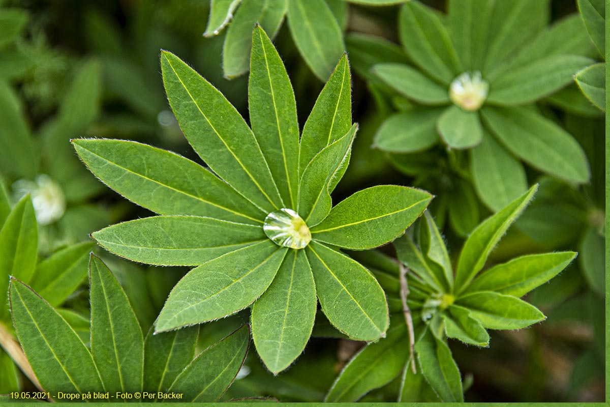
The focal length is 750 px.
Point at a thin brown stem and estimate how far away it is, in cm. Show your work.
Pixel: (406, 314)
Opposite edges: (399, 263), (414, 373)
Span in pixels = √((414 − 399)² + (373 − 263)²) = 111 px
Physical span ≈ 2.3 cm
Distance = focal length × physical span ÷ span in pixels = 750 × 2.3 ÷ 111 = 15.5 cm
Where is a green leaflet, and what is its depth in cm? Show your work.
Pixel: (163, 181)
Opposite edges: (72, 143), (262, 217)
Span in pixels = √((262 − 72)² + (217 − 143)²) = 204 px
Physical span ≈ 4.0 cm
Distance = focal length × physical span ÷ span in pixels = 750 × 4.0 ÷ 204 = 14.7 cm
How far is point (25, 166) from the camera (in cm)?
22.4
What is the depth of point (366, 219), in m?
0.14
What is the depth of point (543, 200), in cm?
19.7
